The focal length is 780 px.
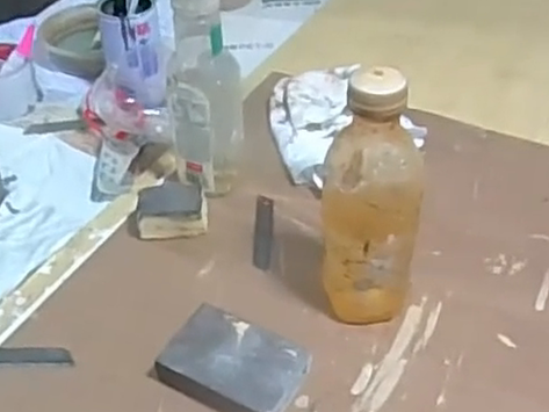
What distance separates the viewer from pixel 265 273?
0.688m

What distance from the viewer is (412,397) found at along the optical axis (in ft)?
1.910

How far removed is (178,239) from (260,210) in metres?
0.088

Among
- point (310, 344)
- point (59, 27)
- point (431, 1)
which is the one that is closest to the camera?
point (310, 344)

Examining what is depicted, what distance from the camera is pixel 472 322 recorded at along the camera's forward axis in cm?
64.4

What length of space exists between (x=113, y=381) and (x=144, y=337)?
5.0cm

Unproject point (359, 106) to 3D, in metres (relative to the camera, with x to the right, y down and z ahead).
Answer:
(0.057, -0.067, 0.526)

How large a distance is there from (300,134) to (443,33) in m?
0.342

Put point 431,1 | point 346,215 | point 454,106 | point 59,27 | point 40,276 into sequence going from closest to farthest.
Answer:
point 346,215, point 40,276, point 454,106, point 59,27, point 431,1

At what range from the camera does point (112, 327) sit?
2.106 feet

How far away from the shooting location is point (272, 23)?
3.533 ft

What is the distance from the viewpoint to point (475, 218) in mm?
733

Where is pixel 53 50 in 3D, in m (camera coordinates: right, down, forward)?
(-0.278, -0.196, 0.987)

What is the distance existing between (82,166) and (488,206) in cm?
42.1

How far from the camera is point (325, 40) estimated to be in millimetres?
1044

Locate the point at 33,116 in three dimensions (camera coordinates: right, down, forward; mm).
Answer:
(-283, -104, 914)

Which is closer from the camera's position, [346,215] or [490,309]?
[346,215]

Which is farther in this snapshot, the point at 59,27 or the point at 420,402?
the point at 59,27

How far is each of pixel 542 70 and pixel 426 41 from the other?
0.513ft

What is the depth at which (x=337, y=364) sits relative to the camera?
0.604 m

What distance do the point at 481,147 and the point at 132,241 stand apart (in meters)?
0.377

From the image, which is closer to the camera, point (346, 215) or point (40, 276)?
point (346, 215)

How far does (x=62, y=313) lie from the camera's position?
656mm
